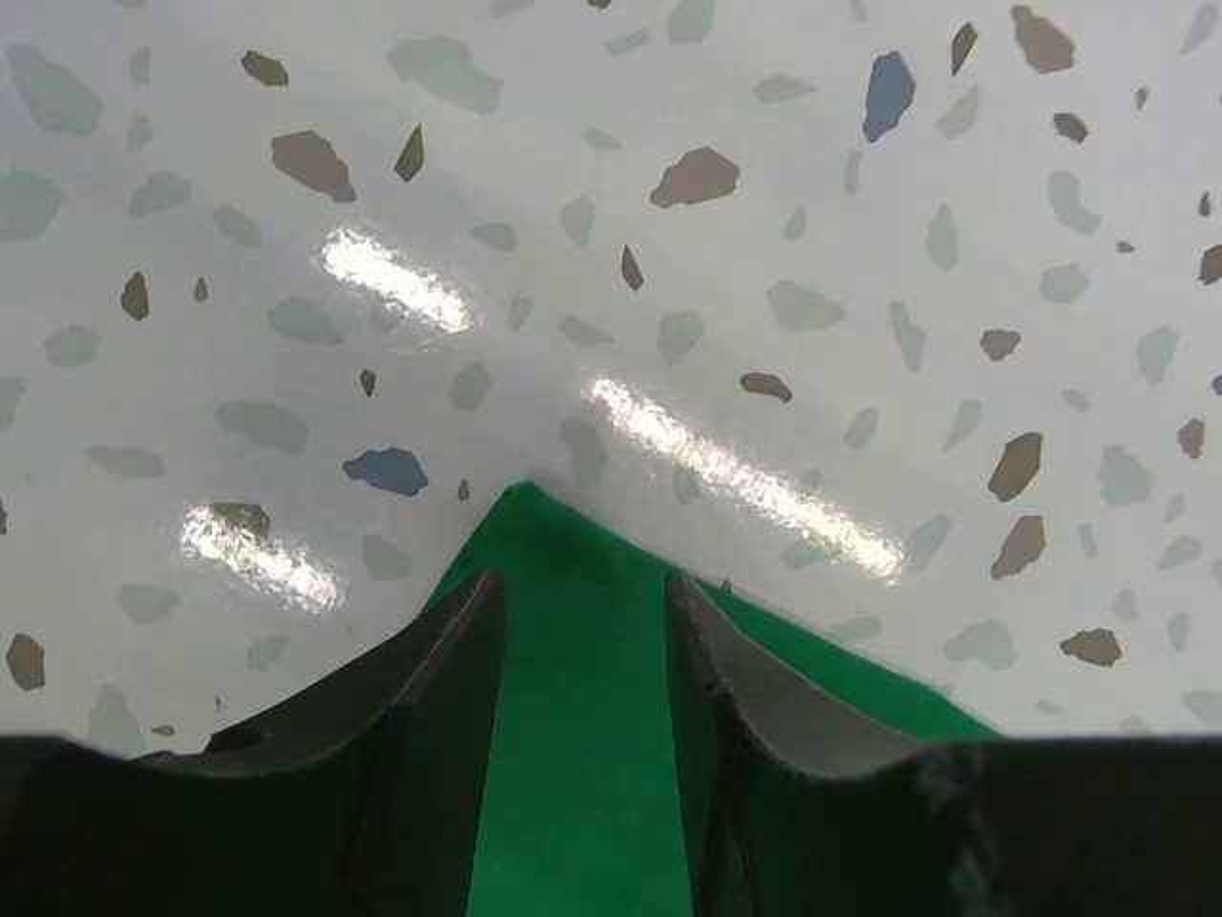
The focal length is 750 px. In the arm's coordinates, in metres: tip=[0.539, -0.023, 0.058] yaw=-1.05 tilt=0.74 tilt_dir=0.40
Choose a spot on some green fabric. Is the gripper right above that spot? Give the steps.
Green fabric: at (579, 830)
Going straight down, the gripper lands at: (570, 544)
Error right in the picture ≈ 0.002 m
Error up in the picture ≈ -0.079 m
Picture right, in the arm's axes = (cos(yaw), sin(yaw)) = (cos(-1.05), sin(-1.05)) = (0.498, -0.867)
Picture up, in the arm's axes = (-sin(yaw), cos(yaw)) = (0.867, 0.498)
Move = error right × picture right + error up × picture up = 0.002 × (0.498, -0.867) + (-0.079) × (0.867, 0.498) = (-0.067, -0.041) m
Goal = tip + move = (0.539, -0.023) + (-0.067, -0.041) = (0.472, -0.064) m
Distance to move = √((-0.067)² + (-0.041)²) = 0.079 m
Lined up (within 0.02 m)? 0.079 ≥ 0.02, so no
